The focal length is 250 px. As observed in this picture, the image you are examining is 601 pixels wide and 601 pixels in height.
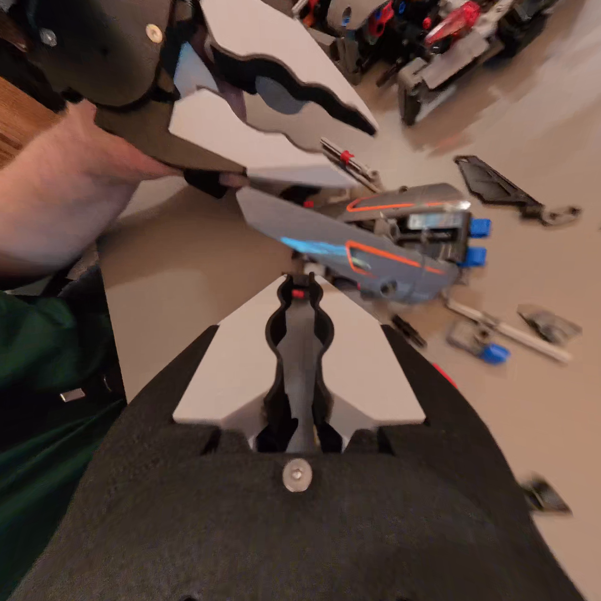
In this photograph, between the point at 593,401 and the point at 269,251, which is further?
the point at 269,251

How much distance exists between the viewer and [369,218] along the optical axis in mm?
145

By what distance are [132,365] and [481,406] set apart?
0.278 metres

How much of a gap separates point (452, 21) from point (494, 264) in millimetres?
122

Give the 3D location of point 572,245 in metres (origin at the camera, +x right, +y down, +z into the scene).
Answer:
(0.139, -0.028, 0.128)

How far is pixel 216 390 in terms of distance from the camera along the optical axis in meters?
0.070

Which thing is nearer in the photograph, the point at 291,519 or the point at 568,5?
the point at 291,519

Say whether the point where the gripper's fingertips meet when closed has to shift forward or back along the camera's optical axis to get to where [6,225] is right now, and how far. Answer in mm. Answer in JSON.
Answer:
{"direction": "forward", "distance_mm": 69}

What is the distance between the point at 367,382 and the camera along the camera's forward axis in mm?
73

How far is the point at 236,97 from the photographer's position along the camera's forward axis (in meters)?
0.164

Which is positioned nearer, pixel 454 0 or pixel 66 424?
pixel 454 0

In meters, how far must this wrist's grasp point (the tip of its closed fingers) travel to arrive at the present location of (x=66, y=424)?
0.229

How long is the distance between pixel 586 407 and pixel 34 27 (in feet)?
0.966

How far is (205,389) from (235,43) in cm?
15.5

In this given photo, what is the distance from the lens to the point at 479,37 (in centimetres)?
13.5

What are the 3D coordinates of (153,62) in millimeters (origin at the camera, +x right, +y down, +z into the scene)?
(-67, -108, 115)

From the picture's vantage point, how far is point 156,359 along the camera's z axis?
230 mm

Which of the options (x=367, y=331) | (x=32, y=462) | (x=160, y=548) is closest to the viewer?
(x=160, y=548)

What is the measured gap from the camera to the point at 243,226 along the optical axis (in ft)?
0.719

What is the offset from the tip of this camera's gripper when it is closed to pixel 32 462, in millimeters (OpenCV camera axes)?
(-193, 131, 29)

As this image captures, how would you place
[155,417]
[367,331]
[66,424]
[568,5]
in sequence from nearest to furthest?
[155,417] → [367,331] → [568,5] → [66,424]

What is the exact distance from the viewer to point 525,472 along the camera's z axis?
0.120 meters

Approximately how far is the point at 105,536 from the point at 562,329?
0.588 feet

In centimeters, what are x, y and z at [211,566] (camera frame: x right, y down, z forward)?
(-1.4, 4.1, 3.9)

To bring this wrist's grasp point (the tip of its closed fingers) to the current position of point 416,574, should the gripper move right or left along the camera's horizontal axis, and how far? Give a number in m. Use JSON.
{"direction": "right", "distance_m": 0.017}

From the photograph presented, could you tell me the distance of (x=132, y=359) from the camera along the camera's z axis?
24.3cm

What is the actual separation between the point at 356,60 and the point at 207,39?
0.109m
